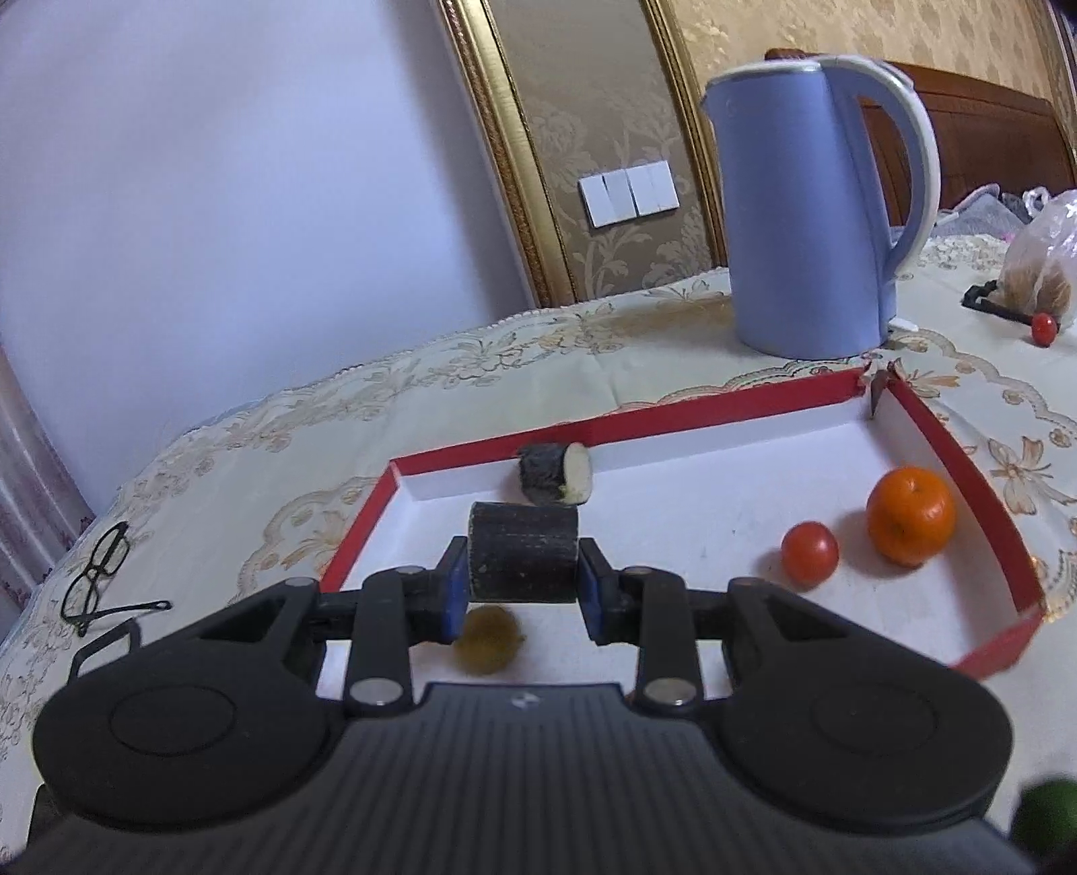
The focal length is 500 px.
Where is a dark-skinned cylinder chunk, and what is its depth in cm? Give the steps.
Position in the image: (524, 546)
Endpoints: (521, 602), (523, 505)
Size in pixels = √((523 - 521)² + (602 - 505)²) = 97 px
Real size ≈ 2.9 cm
Depth = focal length × real size / size in pixels = 500 × 2.9 / 97 = 14.9 cm
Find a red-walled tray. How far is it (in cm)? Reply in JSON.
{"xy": [707, 411], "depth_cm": 27.8}
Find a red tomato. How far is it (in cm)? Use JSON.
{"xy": [810, 552], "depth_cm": 17.8}
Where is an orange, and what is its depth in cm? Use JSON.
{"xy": [911, 515], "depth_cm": 15.9}
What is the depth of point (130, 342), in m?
0.808
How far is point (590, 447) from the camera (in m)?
0.298
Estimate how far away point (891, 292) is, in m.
0.310
